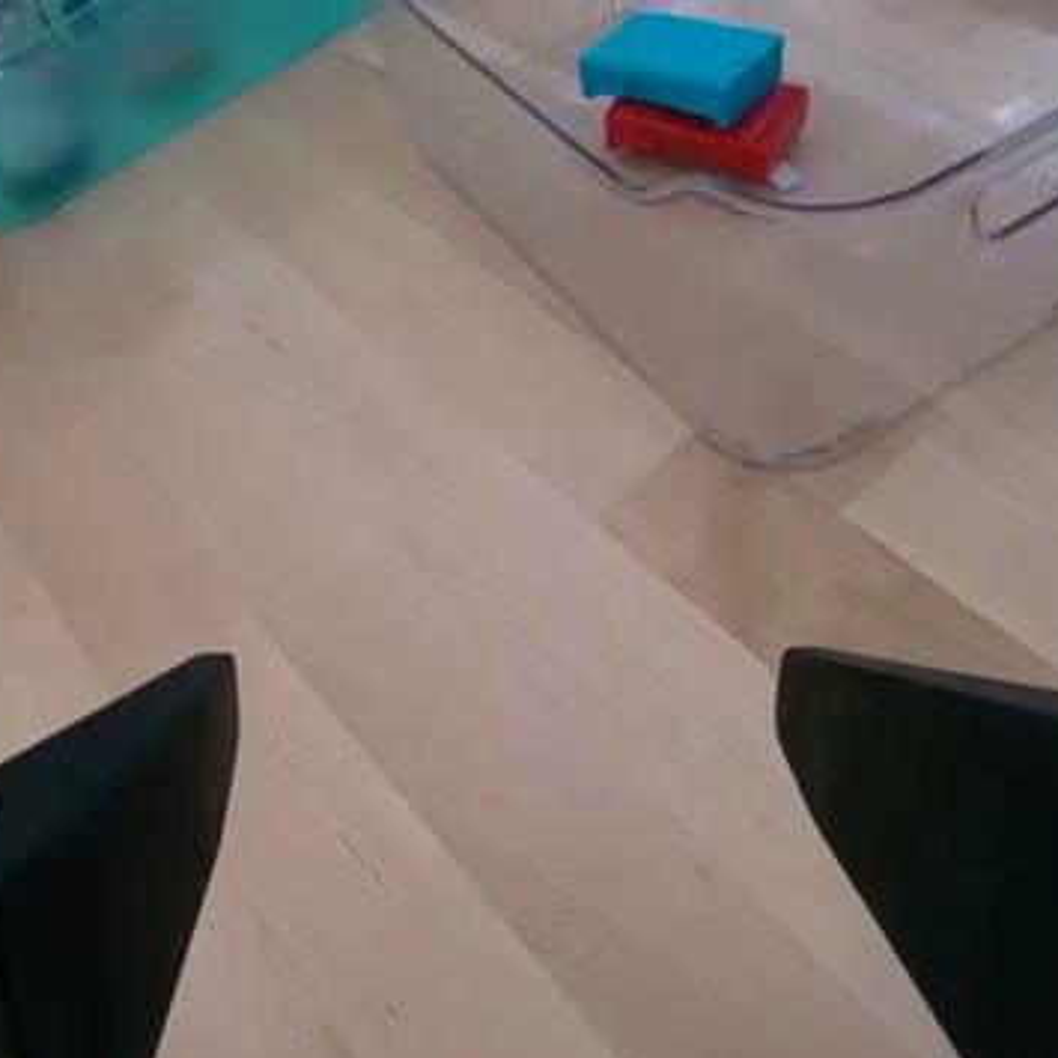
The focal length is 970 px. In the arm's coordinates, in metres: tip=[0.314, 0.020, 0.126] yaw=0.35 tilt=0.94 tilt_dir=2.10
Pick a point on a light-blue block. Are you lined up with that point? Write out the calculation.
Light-blue block: at (678, 64)
Spot straight below the gripper: (618, 925)
Gap right in the image ≈ 0.050 m
Gap up in the image ≈ 0.265 m
Image right, in the arm's axes = (cos(yaw), sin(yaw)) = (cos(0.35), sin(0.35)) = (0.939, 0.343)
Image up, in the arm's axes = (-sin(yaw), cos(yaw)) = (-0.343, 0.939)
Move = gap right × image right + gap up × image up = 0.050 × (0.939, 0.343) + 0.265 × (-0.343, 0.939) = (-0.044, 0.266) m
New position = tip + move = (0.314, 0.020) + (-0.044, 0.266) = (0.270, 0.286) m
Length of the move = √((-0.044)² + 0.266²) = 0.270 m
Lined up (within 0.02 m)? 0.270 ≥ 0.02, so no
